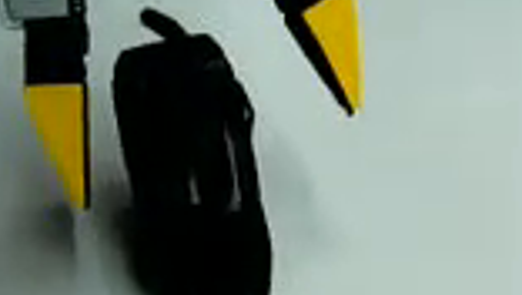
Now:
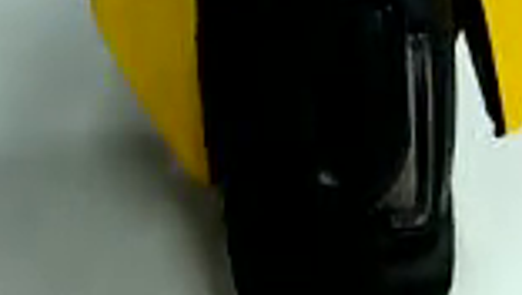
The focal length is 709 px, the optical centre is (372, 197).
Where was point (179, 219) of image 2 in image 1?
[111, 261]
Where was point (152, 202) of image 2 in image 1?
[91, 255]
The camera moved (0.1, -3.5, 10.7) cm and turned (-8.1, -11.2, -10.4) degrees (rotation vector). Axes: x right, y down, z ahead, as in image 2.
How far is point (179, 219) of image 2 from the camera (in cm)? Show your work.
Match in image 1: (111, 261)
Lens distortion: too large to triangulate
Depth by eye ≈ 18.7 cm
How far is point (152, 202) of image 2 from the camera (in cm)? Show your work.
Match in image 1: (91, 255)
Lens distortion: too large to triangulate
Depth by eye ≈ 19.1 cm
